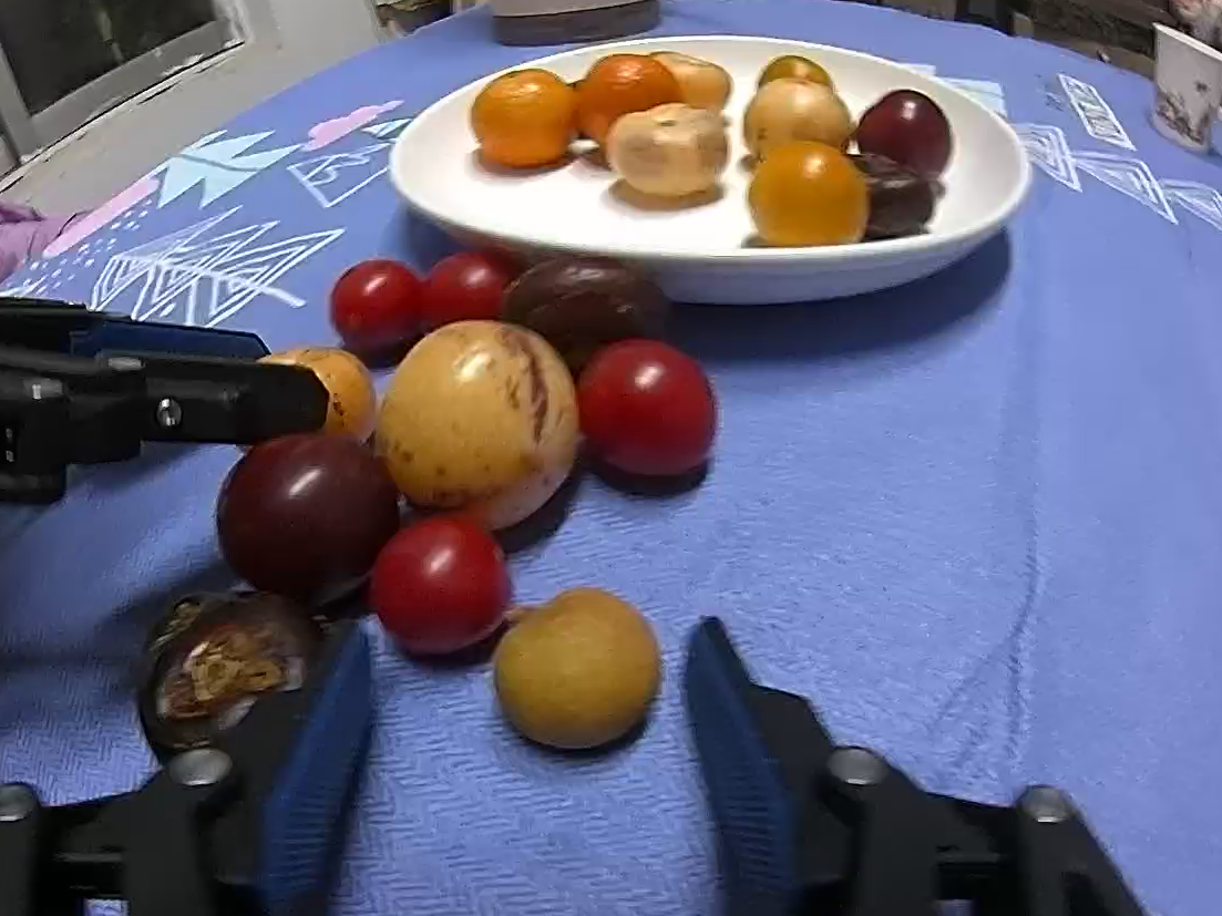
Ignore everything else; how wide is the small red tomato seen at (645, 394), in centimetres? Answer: about 3.0 cm
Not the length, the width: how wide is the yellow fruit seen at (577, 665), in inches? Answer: about 1.1 in
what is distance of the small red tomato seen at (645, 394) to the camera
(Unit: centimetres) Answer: about 14.3 cm
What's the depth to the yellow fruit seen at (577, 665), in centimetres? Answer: about 10.6 cm
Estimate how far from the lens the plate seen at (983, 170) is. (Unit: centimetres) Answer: about 20.3 cm
